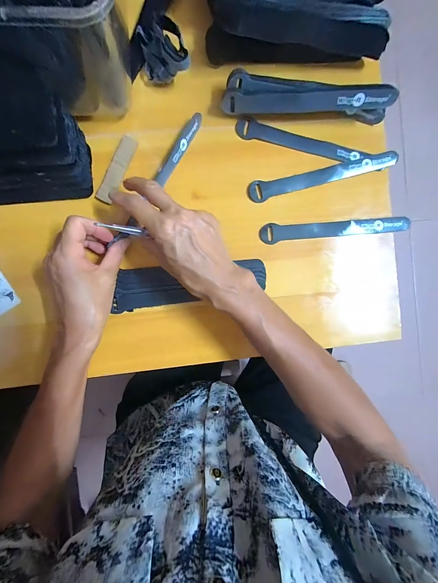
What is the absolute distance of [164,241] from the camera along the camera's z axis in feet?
0.788

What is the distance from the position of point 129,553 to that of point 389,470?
0.697 ft

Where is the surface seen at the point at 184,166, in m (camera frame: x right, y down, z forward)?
(-0.044, -0.159, 0.323)

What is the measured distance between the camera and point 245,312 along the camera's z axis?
24.5cm

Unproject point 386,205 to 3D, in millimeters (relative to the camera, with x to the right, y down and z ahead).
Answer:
(224, -116, 341)

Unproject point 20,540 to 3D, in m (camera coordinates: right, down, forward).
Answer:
(-0.177, 0.222, 0.227)

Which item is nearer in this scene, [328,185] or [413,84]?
[328,185]

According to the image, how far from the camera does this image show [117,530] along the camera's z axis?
19.0 cm

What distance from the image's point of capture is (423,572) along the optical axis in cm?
16.0

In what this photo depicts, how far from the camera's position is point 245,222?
330 mm

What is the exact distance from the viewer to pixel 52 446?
0.858 ft

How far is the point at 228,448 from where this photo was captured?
0.265 m

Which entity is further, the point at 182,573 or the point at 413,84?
the point at 413,84

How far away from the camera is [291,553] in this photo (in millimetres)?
168

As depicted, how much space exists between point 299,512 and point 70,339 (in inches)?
9.98

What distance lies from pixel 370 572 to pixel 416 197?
61.06 inches

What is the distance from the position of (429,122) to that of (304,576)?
1575mm

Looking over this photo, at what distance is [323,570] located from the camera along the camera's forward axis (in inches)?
6.67

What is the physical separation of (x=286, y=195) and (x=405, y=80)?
138.6 cm

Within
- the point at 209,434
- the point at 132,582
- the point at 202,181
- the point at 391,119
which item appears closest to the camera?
the point at 132,582

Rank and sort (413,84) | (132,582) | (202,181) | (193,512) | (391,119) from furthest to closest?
(413,84) → (391,119) → (202,181) → (193,512) → (132,582)

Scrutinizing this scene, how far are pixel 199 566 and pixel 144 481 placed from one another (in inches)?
3.08

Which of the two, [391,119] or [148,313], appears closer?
[148,313]
